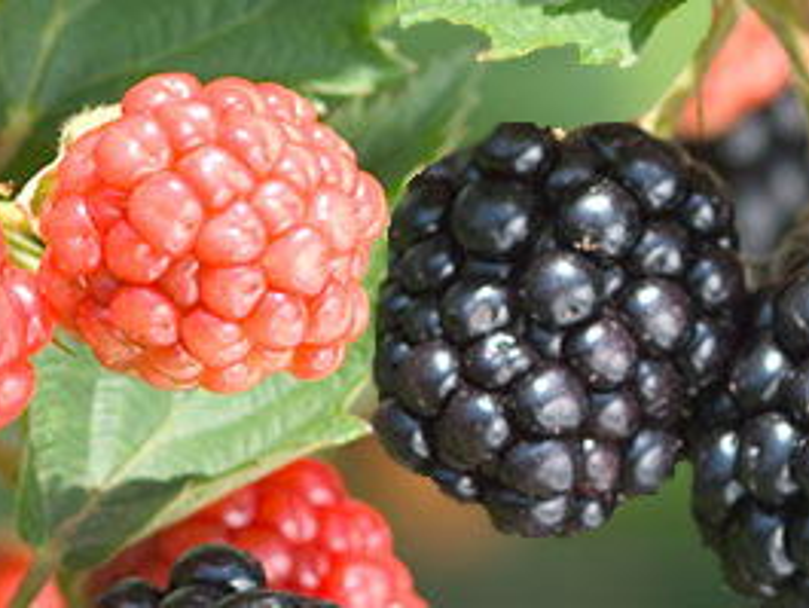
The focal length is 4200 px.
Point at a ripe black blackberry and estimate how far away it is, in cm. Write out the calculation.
Pixel: (551, 319)
Edges: (477, 502), (627, 126)
Span in pixels = sqrt((627 - 477)^2 + (502 - 126)^2) = 405 px
Physical span: about 2.4 cm
Depth = focal length * physical span / span in pixels = 4200 * 2.4 / 405 = 24.9 cm
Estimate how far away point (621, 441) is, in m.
0.250
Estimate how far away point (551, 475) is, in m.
0.247
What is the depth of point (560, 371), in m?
0.246
